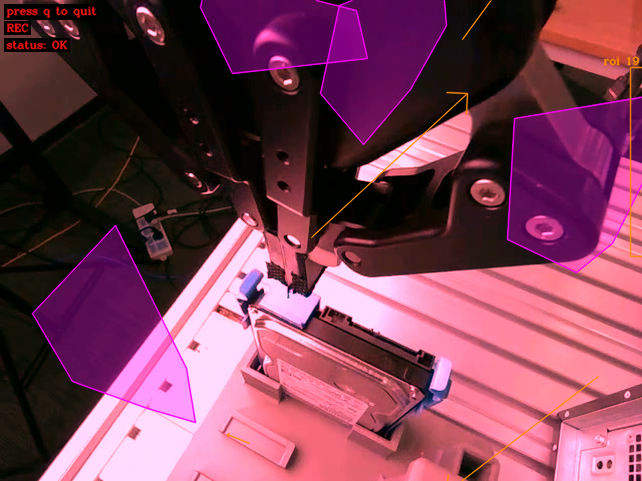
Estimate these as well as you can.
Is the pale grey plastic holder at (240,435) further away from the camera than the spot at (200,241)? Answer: No
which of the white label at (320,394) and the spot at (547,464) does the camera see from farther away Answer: The spot at (547,464)
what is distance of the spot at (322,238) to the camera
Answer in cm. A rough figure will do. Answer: Approximately 12 cm
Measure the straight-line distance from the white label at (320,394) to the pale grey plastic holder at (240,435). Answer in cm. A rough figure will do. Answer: Approximately 8 cm
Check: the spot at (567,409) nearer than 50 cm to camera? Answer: Yes
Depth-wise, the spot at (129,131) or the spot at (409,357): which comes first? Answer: The spot at (409,357)
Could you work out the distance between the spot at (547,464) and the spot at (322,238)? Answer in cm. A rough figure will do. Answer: Approximately 31 cm
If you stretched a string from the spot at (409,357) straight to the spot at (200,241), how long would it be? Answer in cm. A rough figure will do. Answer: Approximately 124 cm
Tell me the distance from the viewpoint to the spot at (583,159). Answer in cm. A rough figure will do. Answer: Approximately 7 cm
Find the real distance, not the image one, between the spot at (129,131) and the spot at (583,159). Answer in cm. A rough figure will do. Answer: Approximately 179 cm
